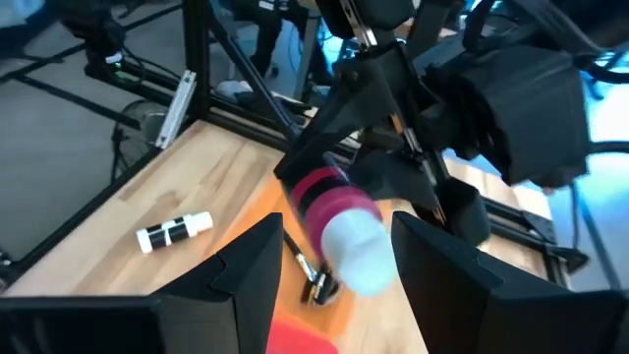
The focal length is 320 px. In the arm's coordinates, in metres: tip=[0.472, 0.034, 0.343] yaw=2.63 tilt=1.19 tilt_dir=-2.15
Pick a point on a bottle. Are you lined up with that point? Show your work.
Bottle: pixel (158, 236)
Where the gripper would land if lowered vertically: (328, 270)
Gap right in the picture ≈ -0.175 m
Gap up in the picture ≈ 0.198 m
Picture right, in the arm's axes = (cos(yaw), sin(yaw)) = (cos(2.63), sin(2.63)) = (-0.872, 0.490)
Picture up, in the arm's axes = (-sin(yaw), cos(yaw)) = (-0.490, -0.872)
Move = gap right · picture right + gap up · picture up = -0.175 · (-0.872, 0.490) + 0.198 · (-0.490, -0.872) = (0.056, -0.258) m
Target = tip + move = (0.472, 0.034) + (0.056, -0.258) = (0.528, -0.224) m
Length of the move = √(0.056² + (-0.258)²) = 0.264 m
Lined up (within 0.02 m)? 0.264 ≥ 0.02, so no
